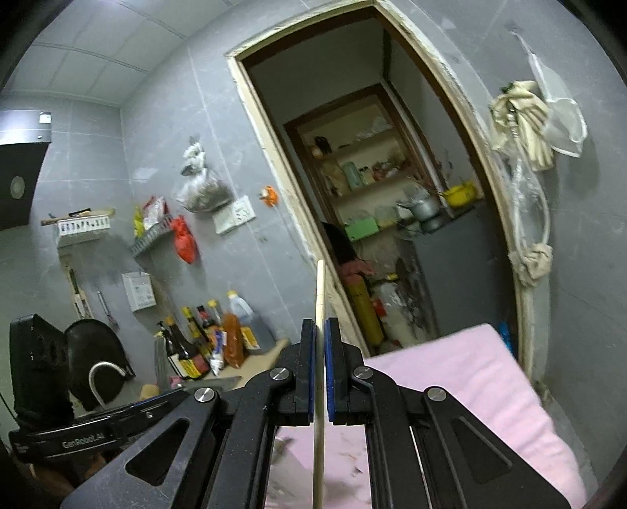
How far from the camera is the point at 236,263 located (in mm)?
866

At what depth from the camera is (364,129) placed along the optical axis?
186.3 centimetres

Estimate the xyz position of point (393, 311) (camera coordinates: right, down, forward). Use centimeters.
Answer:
(56.5, 33.6, 165.4)

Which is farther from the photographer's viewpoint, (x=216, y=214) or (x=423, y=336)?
(x=423, y=336)

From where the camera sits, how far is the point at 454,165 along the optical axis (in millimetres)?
1230

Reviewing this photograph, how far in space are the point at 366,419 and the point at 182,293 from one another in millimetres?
1089

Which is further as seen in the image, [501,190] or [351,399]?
[501,190]

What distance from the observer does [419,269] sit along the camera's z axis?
43.59 inches

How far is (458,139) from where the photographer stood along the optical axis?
99.8 centimetres

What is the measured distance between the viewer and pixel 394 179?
6.210ft

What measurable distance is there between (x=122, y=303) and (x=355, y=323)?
949mm

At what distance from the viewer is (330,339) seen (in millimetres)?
102

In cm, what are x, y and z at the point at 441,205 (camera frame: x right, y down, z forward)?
(74.8, -34.9, 125.5)

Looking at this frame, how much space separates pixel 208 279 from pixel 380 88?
1.979m

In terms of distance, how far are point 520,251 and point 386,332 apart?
1308mm

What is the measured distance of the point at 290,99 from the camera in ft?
5.877

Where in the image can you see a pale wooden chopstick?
(319,352)
